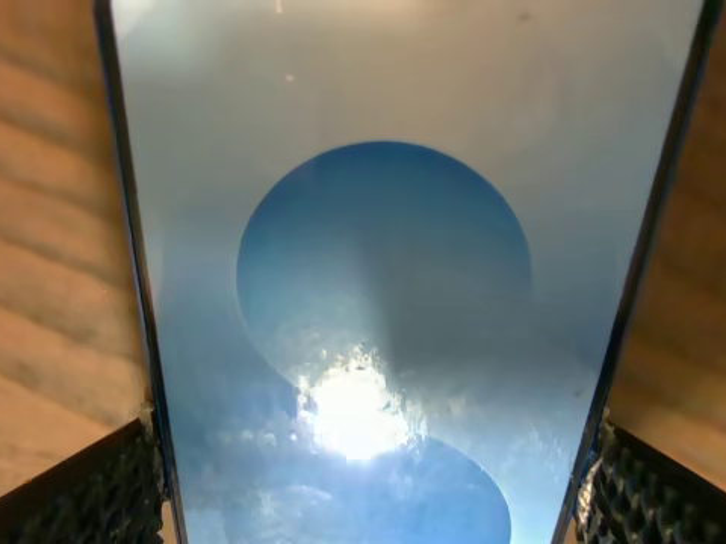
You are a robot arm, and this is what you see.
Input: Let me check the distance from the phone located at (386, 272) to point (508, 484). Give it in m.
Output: Best guess: 0.05m.
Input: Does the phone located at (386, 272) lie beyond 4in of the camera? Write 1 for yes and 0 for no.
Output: 0
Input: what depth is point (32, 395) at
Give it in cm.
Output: 9cm from the camera.
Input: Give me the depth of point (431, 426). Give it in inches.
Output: Approximately 3in.
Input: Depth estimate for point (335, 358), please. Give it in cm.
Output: It's 8cm away.
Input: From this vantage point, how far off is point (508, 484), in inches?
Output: Close to 3in.
